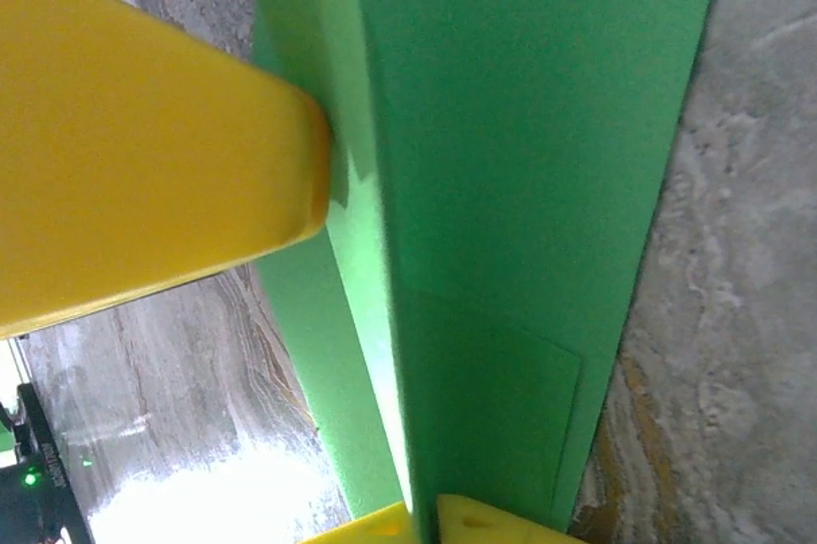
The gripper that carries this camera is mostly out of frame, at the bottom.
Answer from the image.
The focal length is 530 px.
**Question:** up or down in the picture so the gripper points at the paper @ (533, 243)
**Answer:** Seen from the hand camera, aiming at the paper @ (533, 243) calls for a shift up.

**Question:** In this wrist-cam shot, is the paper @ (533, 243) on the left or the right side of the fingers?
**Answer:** Measured against the claw, the paper @ (533, 243) lies right.

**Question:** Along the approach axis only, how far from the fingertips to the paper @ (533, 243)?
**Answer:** The remaining forward travel before the fingers are even with the paper @ (533, 243) is 7 millimetres.

